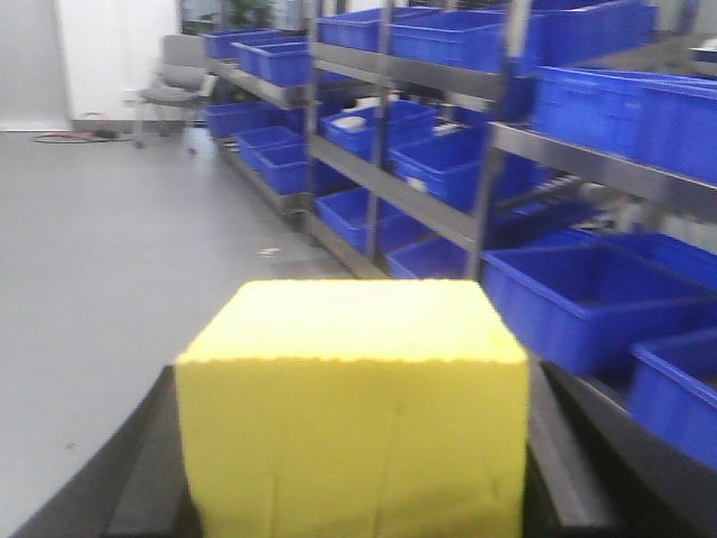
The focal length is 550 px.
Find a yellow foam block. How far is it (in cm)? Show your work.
Location: (353, 416)
Edges: (178, 409), (527, 409)
Size in the image = 527 - 178 = 349 px
Actual size: about 4.9 cm
Depth = focal length * actual size / size in the image = 550 * 4.9 / 349 = 7.7 cm
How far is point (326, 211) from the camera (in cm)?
250.8
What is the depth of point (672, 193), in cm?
105.4
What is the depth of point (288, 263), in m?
2.595
